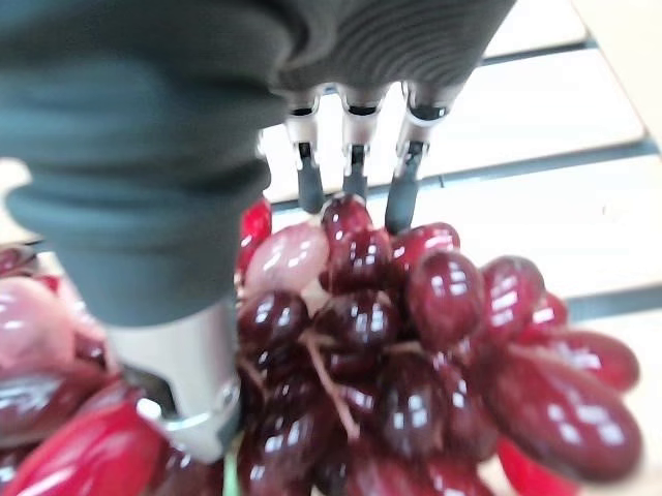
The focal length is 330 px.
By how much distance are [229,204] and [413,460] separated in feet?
0.285

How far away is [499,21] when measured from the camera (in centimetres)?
6.7

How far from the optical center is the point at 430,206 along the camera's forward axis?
18.6 cm

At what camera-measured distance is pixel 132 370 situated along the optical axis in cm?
6.8

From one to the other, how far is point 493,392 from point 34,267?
20.1 centimetres

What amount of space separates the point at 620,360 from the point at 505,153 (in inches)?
5.18

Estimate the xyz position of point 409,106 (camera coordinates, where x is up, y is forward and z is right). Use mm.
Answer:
(53, 111, 32)

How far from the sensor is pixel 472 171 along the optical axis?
0.189 m

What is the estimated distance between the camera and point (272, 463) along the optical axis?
92 mm

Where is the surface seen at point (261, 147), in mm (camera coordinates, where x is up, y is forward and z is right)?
(21, 60, -10)

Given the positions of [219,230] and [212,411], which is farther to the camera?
[212,411]

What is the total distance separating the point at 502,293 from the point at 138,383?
4.13 inches

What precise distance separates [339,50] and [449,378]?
9.4 centimetres

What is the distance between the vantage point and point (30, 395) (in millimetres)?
93

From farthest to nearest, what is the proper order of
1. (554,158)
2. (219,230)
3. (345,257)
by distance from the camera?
(554,158) > (345,257) > (219,230)

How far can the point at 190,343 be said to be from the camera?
2.64 inches

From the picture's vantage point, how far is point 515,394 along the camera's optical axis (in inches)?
3.35

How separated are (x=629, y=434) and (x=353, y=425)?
0.066 meters

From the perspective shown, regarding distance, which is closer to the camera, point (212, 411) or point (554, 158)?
point (212, 411)

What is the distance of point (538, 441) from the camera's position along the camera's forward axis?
0.079 m

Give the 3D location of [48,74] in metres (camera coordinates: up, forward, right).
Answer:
(0.022, 0.038, -0.031)

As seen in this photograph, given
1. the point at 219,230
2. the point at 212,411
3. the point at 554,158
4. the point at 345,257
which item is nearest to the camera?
the point at 219,230

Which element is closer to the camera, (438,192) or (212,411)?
(212,411)
